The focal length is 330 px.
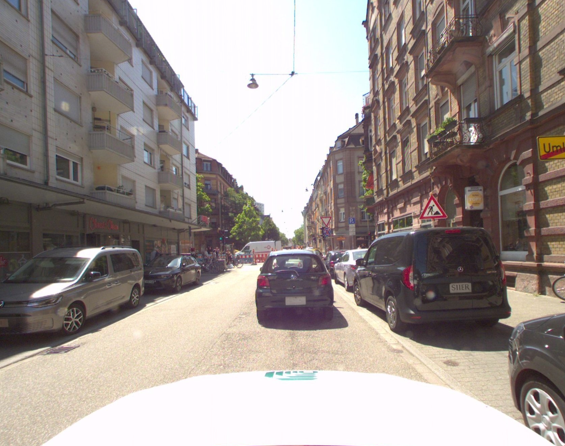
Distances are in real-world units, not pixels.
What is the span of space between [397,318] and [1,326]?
7625 mm

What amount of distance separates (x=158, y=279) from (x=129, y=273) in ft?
11.3

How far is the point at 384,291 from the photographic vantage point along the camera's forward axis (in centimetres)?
626

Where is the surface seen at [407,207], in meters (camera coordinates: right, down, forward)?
(7.13, -0.84, 18.68)

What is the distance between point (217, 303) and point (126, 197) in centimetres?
1026

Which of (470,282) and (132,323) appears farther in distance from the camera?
(132,323)

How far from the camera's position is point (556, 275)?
2.16m

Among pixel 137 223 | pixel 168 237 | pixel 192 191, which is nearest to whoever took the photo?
pixel 137 223

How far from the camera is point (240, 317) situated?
7.43 meters

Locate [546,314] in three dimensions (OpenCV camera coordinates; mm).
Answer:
(1693, 579, 2044)

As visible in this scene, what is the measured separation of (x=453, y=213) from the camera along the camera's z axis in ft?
42.7

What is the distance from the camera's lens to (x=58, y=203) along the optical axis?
1280 cm

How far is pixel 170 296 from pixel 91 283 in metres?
4.82

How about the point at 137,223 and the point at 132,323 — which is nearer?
the point at 132,323

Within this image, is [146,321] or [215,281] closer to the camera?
[146,321]

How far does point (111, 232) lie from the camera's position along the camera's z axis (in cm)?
1790

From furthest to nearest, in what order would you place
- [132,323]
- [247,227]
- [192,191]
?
[247,227] > [192,191] > [132,323]

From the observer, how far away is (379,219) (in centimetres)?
2419

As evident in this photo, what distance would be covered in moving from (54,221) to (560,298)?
16301 millimetres

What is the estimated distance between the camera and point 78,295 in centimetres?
695

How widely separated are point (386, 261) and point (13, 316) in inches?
287

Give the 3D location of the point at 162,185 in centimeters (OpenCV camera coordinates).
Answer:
(-865, -265, 2411)

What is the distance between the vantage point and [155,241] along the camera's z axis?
2365 cm
